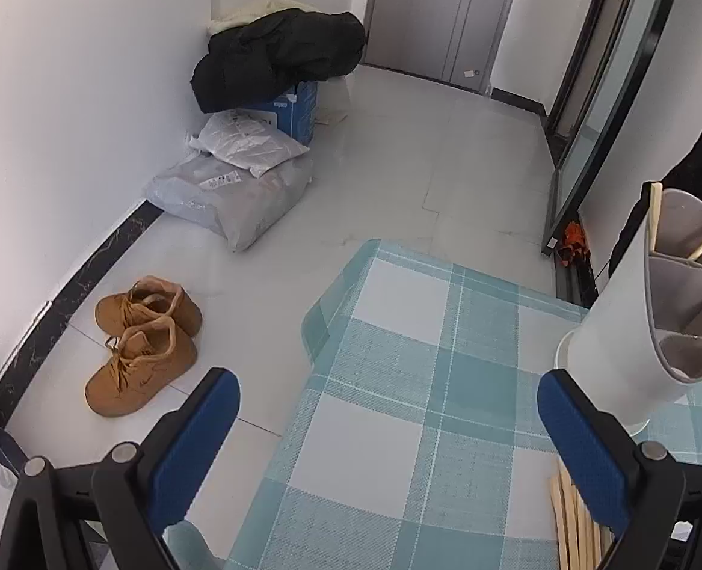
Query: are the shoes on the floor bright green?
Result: no, the shoes on the floor are tan brown.
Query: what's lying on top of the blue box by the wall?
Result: a black garment or cloth
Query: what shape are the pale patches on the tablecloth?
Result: roughly square
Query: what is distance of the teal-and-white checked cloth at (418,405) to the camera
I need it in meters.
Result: 0.257
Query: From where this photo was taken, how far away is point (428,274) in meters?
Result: 0.345
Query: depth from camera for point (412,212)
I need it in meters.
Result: 1.112
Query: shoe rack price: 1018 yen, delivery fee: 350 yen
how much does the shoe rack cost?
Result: 1018 yen
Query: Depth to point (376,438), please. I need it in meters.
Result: 0.236
